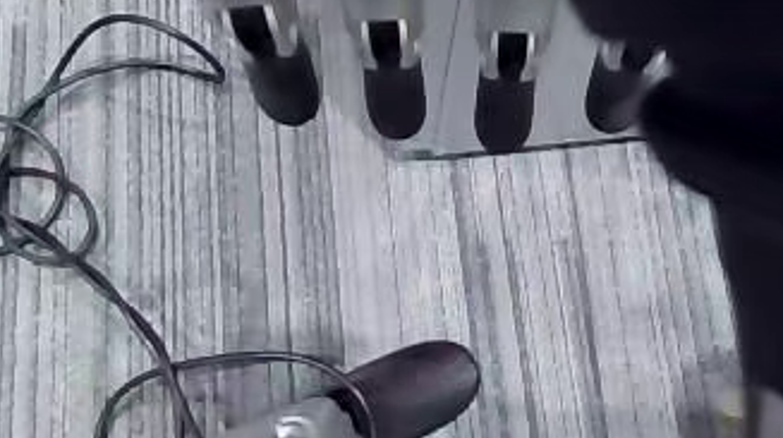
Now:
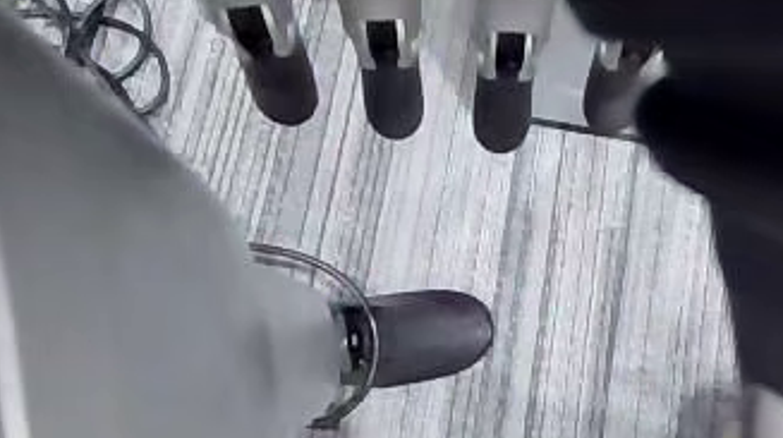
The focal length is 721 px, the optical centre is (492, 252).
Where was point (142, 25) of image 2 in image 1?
[52, 165]
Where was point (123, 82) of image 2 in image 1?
[49, 229]
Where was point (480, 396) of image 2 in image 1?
[482, 434]
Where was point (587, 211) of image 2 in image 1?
[536, 228]
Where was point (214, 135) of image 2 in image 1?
[155, 255]
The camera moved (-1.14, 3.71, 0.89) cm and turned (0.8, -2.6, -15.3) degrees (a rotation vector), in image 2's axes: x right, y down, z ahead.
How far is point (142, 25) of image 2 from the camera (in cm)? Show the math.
Same point in image 1: (52, 165)
Lens distortion: small
With the camera's turn undone = (52, 165) rotated by (-0.8, 2.6, 15.3) degrees = (132, 72)
Disparity in y = 72 - 25 = 47 px
Pixels from centre = 72 - 252 = -180 px
Depth = (focal length * move down - pixels from centre * move ahead) / disparity = (721 * 3.71 - (-180) * 0.89) / 47 = (2674.91 - (-160.2)) / 47 = 2835.11 / 47 = 60.3 cm
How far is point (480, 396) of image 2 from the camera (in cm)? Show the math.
Same point in image 1: (482, 434)
Lens distortion: small
With the camera's turn undone = (482, 434) rotated by (-0.8, 2.6, 15.3) degrees = (465, 440)
Disparity in y = 440 - 396 = 44 px
Pixels from centre = 440 - 252 = 188 px
Depth = (focal length * move down - pixels from centre * move ahead) / disparity = (721 * 3.71 - 188 * 0.89) / 44 = (2674.91 - 167.32) / 44 = 2507.59 / 44 = 57.0 cm
